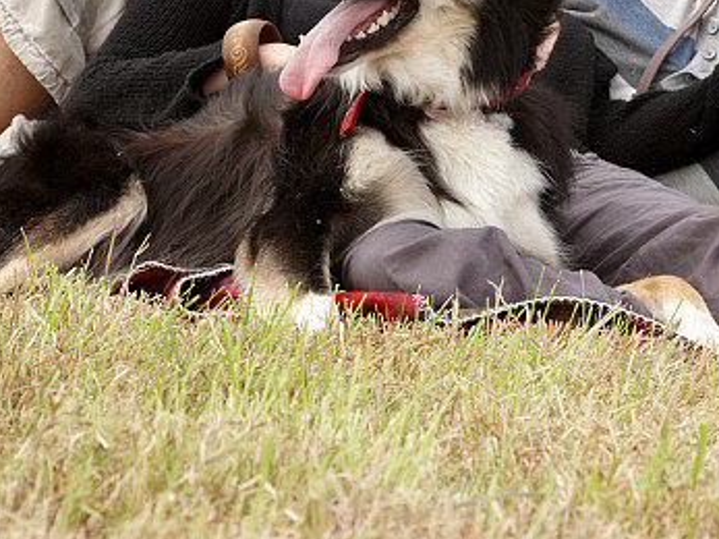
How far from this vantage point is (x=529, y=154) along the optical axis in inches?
159

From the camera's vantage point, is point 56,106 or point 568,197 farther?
point 56,106

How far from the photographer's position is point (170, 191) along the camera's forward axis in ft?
13.7

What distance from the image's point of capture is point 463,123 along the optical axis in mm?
3962

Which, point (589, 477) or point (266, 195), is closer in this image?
point (589, 477)

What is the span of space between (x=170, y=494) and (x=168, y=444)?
0.22 meters

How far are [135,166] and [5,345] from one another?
67.9 inches

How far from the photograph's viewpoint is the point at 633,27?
5.23 m

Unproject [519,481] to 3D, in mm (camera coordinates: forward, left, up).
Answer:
(2167, -278, -369)

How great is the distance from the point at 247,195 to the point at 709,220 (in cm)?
156

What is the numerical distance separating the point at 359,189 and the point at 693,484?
1.80m

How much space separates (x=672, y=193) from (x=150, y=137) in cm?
189

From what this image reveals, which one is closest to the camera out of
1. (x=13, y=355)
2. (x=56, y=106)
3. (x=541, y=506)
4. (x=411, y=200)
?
(x=541, y=506)

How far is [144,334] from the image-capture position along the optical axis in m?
2.85

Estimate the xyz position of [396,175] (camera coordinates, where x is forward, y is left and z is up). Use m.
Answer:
(3.80, -0.12, 0.29)

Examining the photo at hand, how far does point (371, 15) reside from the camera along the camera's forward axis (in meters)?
3.81

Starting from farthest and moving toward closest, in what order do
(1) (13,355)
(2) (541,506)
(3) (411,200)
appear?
1. (3) (411,200)
2. (1) (13,355)
3. (2) (541,506)

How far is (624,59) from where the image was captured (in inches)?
206

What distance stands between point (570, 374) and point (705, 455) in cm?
53

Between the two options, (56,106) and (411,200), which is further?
(56,106)

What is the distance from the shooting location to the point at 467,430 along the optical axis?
244 cm

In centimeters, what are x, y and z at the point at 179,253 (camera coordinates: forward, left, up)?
(403, 59, 5)

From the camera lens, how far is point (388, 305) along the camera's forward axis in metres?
3.40
